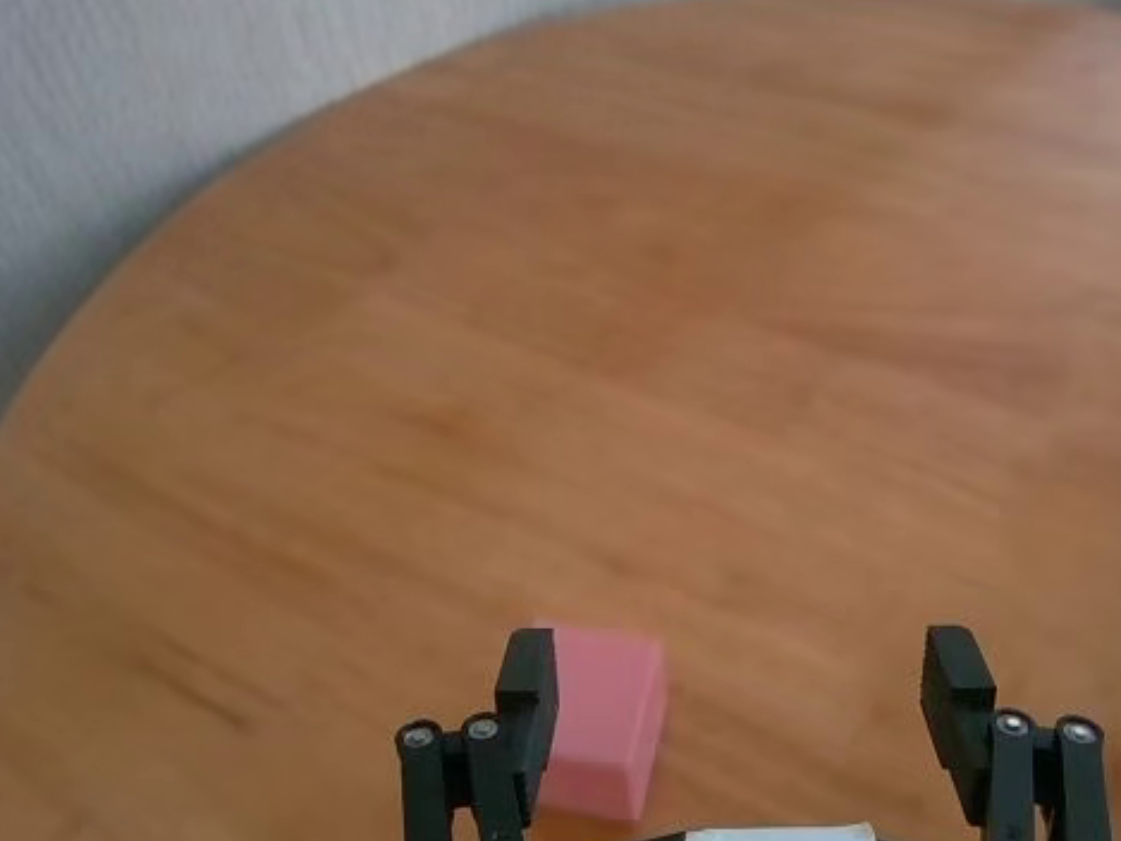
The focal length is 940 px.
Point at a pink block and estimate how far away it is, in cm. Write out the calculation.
Location: (610, 672)
Edges: (598, 816), (612, 632)
Size in pixels = √((612 - 598)² + (816 - 632)²) = 185 px
Physical size ≈ 4.1 cm
Depth = focal length · physical size / size in pixels = 940 · 4.1 / 185 = 20.8 cm
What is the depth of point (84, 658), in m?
0.243
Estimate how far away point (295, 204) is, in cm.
38.9
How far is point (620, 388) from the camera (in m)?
0.309
